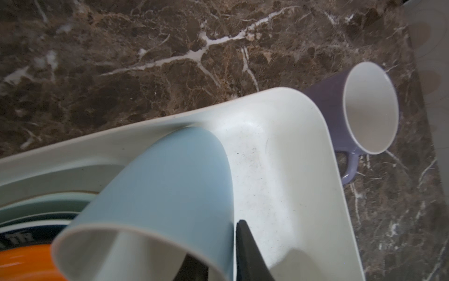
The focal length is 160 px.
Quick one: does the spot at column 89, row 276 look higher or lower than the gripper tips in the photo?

Lower.

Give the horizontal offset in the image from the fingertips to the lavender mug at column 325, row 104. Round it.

11 centimetres right.

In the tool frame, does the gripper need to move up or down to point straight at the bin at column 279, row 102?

Up.

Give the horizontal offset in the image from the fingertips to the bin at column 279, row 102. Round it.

6 centimetres right.

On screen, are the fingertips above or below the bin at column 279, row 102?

Below.

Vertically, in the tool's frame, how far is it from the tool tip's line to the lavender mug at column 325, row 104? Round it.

5 centimetres up.

